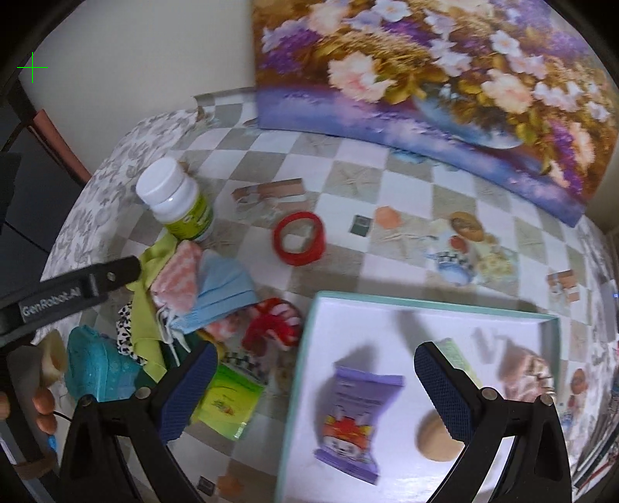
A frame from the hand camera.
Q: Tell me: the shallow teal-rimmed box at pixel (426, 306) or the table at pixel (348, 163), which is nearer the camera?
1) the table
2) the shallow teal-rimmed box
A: 2
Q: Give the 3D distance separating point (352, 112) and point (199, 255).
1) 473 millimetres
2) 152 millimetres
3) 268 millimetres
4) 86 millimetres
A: 3
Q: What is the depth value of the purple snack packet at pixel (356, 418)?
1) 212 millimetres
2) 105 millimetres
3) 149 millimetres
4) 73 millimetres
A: 3
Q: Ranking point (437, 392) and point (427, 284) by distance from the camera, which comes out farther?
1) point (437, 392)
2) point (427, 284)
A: 2
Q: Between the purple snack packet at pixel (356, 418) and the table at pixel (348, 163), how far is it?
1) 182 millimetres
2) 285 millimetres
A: 2
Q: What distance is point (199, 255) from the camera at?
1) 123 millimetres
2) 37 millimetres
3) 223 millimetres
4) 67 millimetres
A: 3
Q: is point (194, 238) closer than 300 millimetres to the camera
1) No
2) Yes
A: 2
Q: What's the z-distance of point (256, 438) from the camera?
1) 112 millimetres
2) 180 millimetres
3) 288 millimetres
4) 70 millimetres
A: 2
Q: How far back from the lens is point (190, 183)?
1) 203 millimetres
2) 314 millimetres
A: 1
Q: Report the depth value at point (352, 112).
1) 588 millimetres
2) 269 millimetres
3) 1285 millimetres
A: 2
